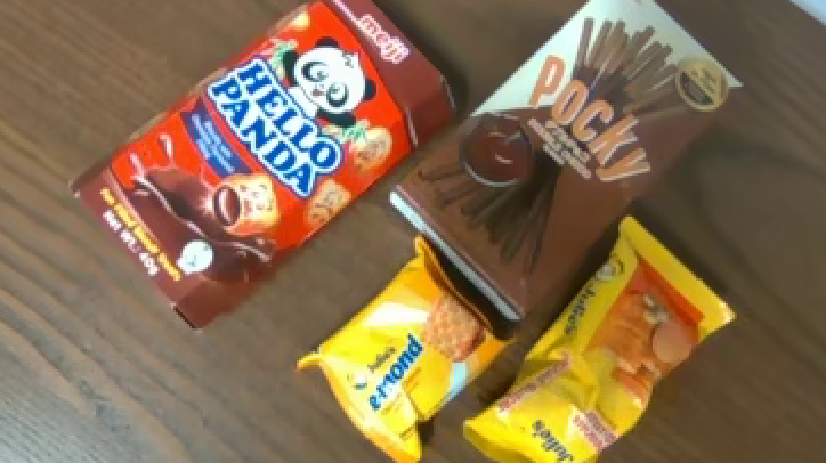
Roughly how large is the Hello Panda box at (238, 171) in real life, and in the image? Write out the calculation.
Real span ~ 13.8 cm
Endpoints: (136, 259), (401, 32)
Span in the image = sqrt((401 - 136)**2 + (259 - 32)**2) = 349 px
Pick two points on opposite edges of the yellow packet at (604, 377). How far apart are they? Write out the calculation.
Real span ~ 4.9 cm
Endpoints: (548, 330), (642, 409)
Span in the image = sqrt((642 - 548)**2 + (409 - 330)**2) = 123 px
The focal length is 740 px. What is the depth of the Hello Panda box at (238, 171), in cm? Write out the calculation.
Depth = focal length * real span / span in the image = 740 * 13.8 / 349 = 29.3 cm
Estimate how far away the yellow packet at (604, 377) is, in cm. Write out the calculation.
Depth = focal length * real span / span in the image = 740 * 4.9 / 123 = 29.5 cm
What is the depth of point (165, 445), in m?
0.308
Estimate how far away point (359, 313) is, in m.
0.304
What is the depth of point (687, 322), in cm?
31.5
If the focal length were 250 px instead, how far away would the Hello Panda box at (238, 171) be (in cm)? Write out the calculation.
Depth = focal length * real span / span in the image = 250 * 13.8 / 349 = 9.9 cm
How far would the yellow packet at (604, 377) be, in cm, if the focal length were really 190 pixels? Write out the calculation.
Depth = focal length * real span / span in the image = 190 * 4.9 / 123 = 7.6 cm
